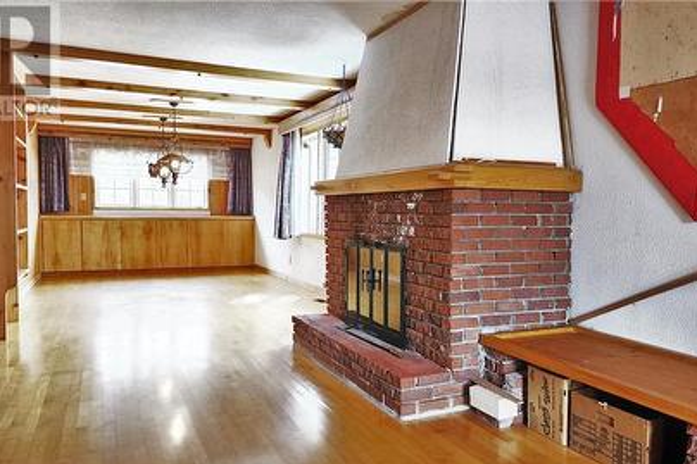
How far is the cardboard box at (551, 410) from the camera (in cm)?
281.2
